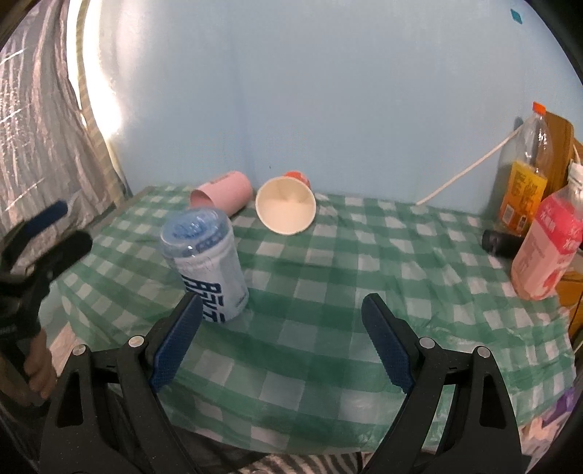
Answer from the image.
- the depth at the pink cup at (224, 191)?
- Approximately 13.8 in.
- Say how far the green checked tablecloth at (328, 292) is from the spot at (462, 288).
- Approximately 7.2 in.
- The spot at (461, 284) is how far from the camera?
- Approximately 8.6 in.
- need distance the pink cup at (224, 191) to the red paper cup at (286, 208)
- Approximately 4.1 in.
- How far away from the viewer does the red paper cup at (286, 208) sit?
- Approximately 14.5 in.
- camera to the spot at (211, 334) distance pls
- Approximately 8.3 in.
- Please tell me the depth of the green checked tablecloth at (328, 292) as seen from the camera.
- Approximately 9.7 in.
- Kindly provide the distance between the spot at (401, 214) and the spot at (382, 320).
- Approximately 12.9 in.
